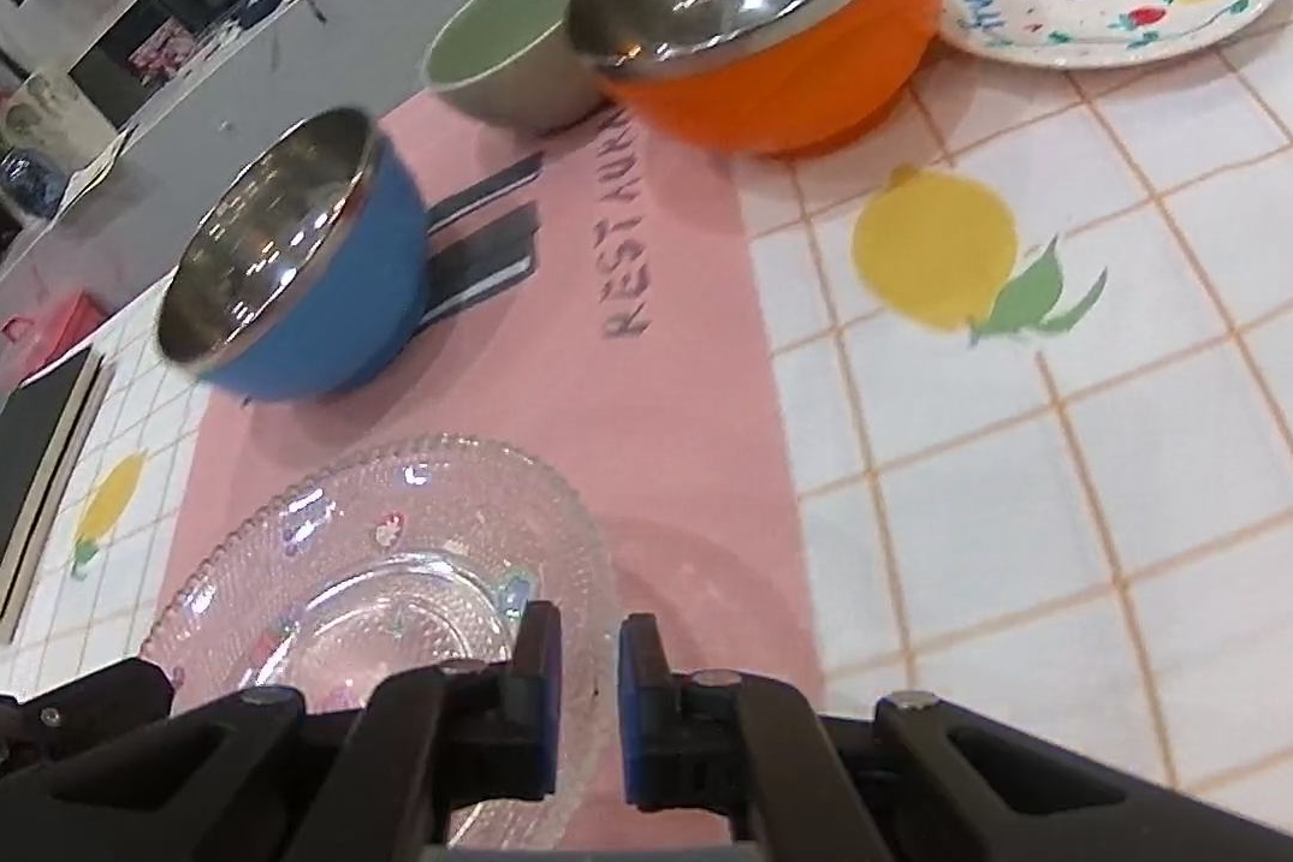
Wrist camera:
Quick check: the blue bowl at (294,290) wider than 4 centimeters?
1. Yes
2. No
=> 1
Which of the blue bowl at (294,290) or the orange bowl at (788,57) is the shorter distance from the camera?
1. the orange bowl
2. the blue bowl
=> 1
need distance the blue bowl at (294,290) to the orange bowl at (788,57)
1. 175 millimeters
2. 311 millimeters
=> 1
